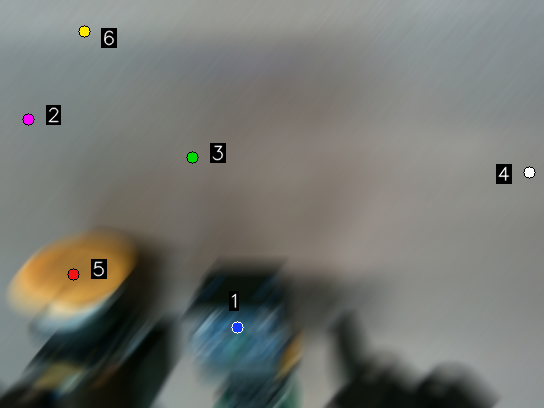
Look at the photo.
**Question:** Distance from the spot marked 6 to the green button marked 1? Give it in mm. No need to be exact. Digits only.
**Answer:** 114

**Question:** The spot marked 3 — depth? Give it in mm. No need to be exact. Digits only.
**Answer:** 122

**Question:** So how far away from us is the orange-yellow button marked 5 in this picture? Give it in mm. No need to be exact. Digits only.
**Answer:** 125

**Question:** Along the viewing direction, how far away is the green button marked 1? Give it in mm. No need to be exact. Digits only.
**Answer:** 124

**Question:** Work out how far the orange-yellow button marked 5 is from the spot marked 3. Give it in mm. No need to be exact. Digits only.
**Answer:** 64

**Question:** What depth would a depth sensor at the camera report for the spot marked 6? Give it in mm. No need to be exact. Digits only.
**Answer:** 105

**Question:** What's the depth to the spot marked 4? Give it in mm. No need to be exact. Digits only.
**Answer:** 114

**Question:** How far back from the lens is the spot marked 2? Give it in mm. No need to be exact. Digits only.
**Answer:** 120

